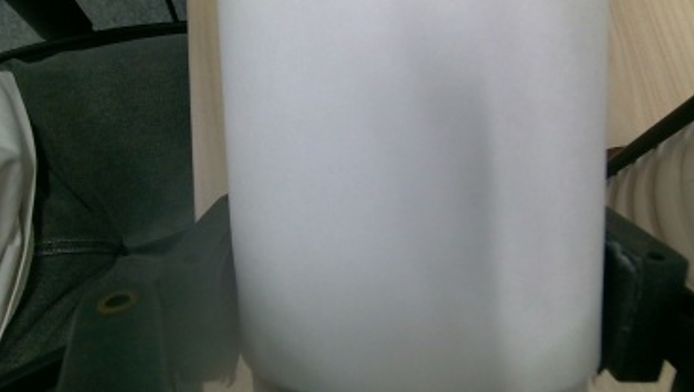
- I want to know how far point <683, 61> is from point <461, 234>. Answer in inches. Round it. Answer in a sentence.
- Taking depth into account, point <683, 61> and point <461, 234> are 10 in apart.
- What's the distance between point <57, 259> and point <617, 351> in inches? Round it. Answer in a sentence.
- The 3D distance between point <57, 259> and point <617, 351> comes to 14 in.
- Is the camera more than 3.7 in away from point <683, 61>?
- Yes
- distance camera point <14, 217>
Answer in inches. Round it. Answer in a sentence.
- The depth at point <14, 217> is 12 in.
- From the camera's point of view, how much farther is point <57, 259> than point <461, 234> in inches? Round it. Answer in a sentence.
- Point <57, 259> is farther from the camera than point <461, 234> by 10 in.
